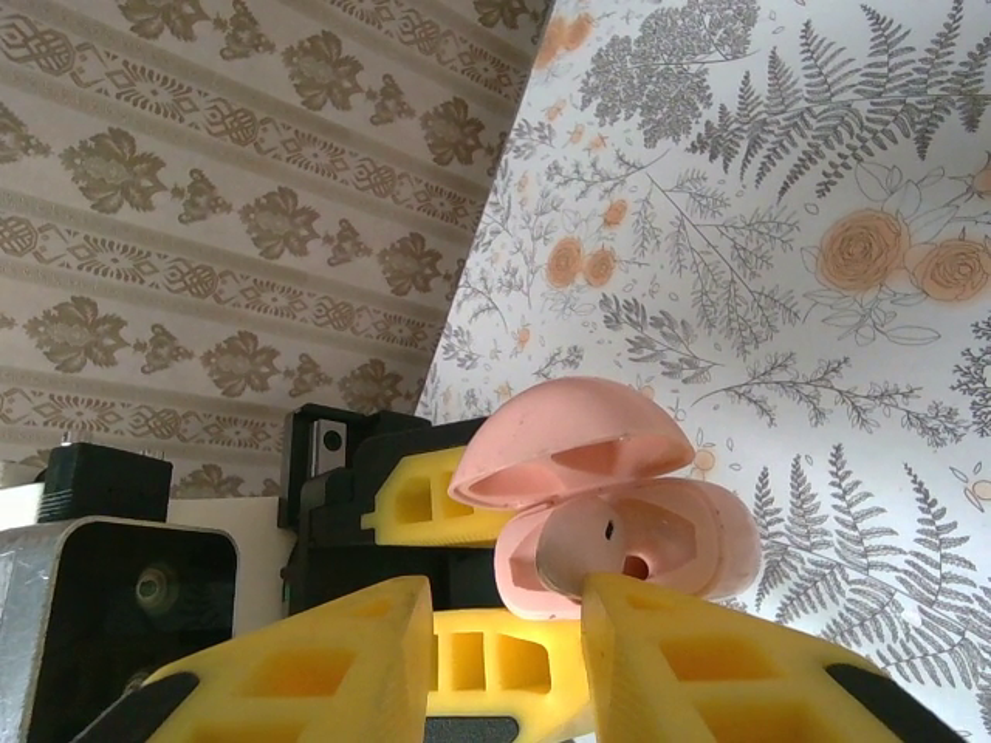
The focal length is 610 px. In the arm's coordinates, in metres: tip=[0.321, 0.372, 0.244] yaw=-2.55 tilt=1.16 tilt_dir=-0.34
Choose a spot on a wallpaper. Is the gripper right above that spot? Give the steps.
Wallpaper: pixel (734, 225)
Where the gripper would land: (576, 601)
Error right in the image ~ -0.069 m (measured parallel to the ground, though from here the point appears right of the landing spot)
Error up in the image ~ 0.202 m
Image right, in the arm's axes = (cos(yaw), sin(yaw)) = (cos(-2.55), sin(-2.55)) = (-0.830, -0.558)
Image up, in the arm's axes = (-sin(yaw), cos(yaw)) = (0.558, -0.830)
Move = error right * image right + error up * image up = -0.069 * (-0.830, -0.558) + 0.202 * (0.558, -0.830) = (0.170, -0.129) m
New position = tip + move = (0.321, 0.372) + (0.170, -0.129) = (0.491, 0.243) m
Distance to move = sqrt(0.170**2 + (-0.129)**2) = 0.213 m
Lined up (within 0.02 m)? 0.213 >= 0.02, so no
